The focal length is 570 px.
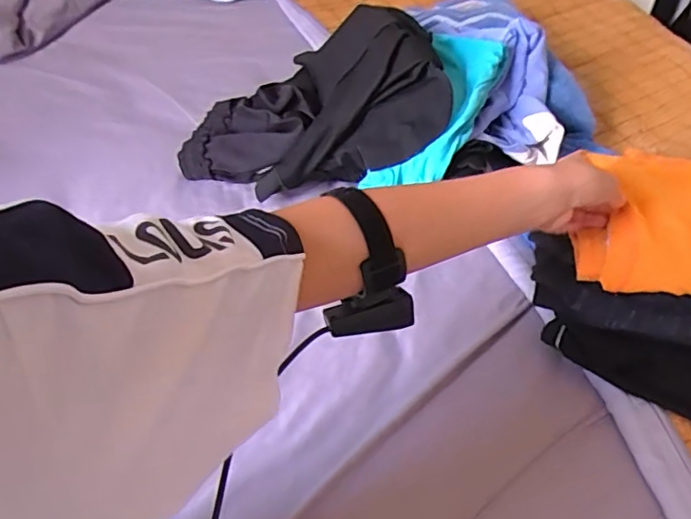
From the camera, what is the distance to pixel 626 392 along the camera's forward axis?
1.876ft

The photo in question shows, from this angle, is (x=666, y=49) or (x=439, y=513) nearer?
(x=439, y=513)

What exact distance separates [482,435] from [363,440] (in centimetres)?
12.0

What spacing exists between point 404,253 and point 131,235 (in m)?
0.203

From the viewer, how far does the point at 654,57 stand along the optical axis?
0.973 meters

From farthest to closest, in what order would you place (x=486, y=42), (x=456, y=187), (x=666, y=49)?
(x=666, y=49)
(x=486, y=42)
(x=456, y=187)

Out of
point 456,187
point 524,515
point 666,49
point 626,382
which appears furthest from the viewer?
point 666,49

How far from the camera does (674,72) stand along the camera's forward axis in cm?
94.2

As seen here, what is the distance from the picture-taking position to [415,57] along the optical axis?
702 millimetres

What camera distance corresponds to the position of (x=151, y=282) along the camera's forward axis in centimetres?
26.1

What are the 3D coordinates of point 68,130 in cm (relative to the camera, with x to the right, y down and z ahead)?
(-45.4, -21.3, 97.2)

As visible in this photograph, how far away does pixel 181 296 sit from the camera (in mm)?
277

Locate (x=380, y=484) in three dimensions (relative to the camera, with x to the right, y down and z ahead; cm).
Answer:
(3.4, 21.5, 54.4)

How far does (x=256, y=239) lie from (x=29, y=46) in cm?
93.9

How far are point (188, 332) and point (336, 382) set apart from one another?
0.365 meters

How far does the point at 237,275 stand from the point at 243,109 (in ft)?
1.879

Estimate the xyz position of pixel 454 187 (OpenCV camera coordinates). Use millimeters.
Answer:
(86, -57, 443)

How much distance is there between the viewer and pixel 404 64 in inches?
27.69

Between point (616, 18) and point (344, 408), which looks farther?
point (616, 18)

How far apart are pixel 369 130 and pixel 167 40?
580 mm

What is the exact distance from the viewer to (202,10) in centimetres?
116.5

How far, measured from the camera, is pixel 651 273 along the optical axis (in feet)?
1.776

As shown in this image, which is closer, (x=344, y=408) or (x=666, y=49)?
(x=344, y=408)
